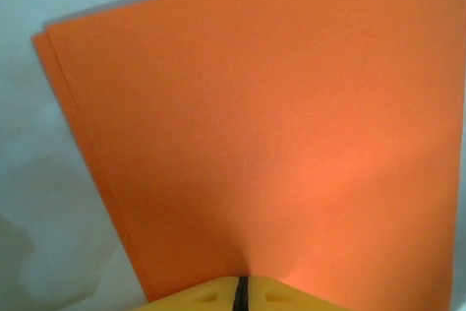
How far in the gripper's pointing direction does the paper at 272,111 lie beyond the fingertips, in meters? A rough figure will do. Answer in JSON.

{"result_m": 0.01}

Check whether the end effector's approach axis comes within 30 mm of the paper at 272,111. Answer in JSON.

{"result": false}

